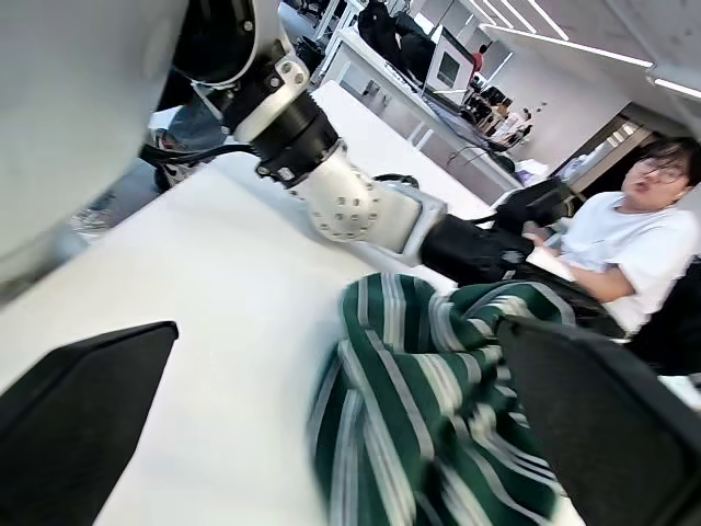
I want to know how far the striped cloth at [427, 406] is from point [307, 427]. No need to be exact.
Answer: around 0.06 m
Quick one: depth of point [220, 238]? No need to be exact.
Answer: around 0.23 m
Work out how much farther the striped cloth at [427, 406] lies from the camera than point [107, 437] does. No need to be exact.
Answer: around 0.10 m
Tell me the distance from the viewpoint to point [307, 427]. No need to be exact.
Answer: around 0.17 m
Checking: how far is point [292, 398] from my camera right now? No need to be exact.
Answer: around 0.18 m
what's the real distance point [374, 475] to point [220, 238]
No need to be exact.
Answer: around 0.17 m
please estimate depth for point [374, 475]
No need to be exact.
Answer: around 0.16 m
Depth reading at point [79, 22]? No need to be exact.
Answer: around 0.14 m
